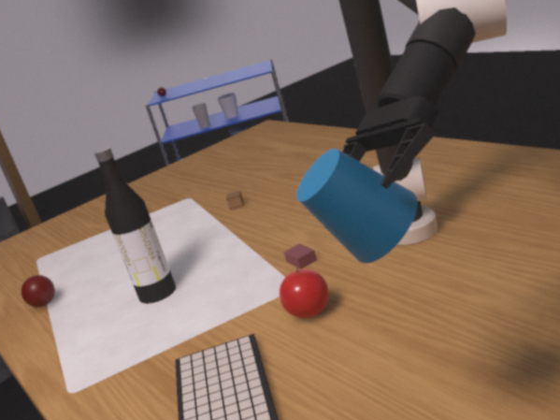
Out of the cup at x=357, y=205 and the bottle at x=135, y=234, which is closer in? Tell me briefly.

The cup is nearer.

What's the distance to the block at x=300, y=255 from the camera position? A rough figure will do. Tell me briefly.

121 centimeters.

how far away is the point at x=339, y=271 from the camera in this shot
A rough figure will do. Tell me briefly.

Approximately 116 centimeters.

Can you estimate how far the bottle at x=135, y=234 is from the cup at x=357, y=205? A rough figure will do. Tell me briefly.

roughly 68 centimeters

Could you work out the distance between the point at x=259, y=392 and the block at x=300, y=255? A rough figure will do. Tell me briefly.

~37 centimeters

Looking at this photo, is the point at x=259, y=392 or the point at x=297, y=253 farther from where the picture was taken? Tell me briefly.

The point at x=297, y=253 is farther.

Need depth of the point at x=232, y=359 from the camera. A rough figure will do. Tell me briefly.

That's 97 centimeters.

